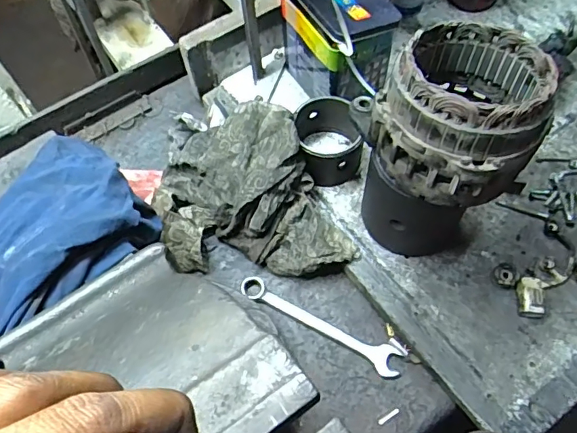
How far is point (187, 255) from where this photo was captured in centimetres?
58.2

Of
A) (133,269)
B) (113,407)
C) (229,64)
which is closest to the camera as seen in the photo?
(113,407)

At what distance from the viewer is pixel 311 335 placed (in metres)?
0.56

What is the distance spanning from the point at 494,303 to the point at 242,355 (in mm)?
363

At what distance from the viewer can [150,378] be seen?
28.3 centimetres

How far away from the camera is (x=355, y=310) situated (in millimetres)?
571

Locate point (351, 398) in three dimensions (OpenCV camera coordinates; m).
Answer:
(0.068, 0.196, 0.517)

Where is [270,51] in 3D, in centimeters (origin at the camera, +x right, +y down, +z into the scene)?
(-2.5, -23.7, 71.4)

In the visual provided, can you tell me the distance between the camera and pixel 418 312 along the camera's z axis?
0.54m

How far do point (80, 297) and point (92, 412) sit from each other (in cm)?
26.9

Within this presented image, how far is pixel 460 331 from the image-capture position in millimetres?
522

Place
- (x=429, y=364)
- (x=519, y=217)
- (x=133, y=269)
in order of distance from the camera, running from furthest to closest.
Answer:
1. (x=519, y=217)
2. (x=429, y=364)
3. (x=133, y=269)

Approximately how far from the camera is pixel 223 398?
26.7 cm

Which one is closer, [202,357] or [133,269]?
[202,357]

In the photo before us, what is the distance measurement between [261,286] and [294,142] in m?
0.17

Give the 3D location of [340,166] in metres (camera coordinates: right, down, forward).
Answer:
(0.063, -0.059, 0.582)

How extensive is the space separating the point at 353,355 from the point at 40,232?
342 mm

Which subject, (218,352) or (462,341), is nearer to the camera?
(218,352)

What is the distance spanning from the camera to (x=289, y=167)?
1.761 ft

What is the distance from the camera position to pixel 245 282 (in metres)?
0.58

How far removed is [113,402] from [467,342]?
45.2 centimetres

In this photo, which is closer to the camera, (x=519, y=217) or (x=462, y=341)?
(x=462, y=341)

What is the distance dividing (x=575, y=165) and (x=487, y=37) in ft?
0.95
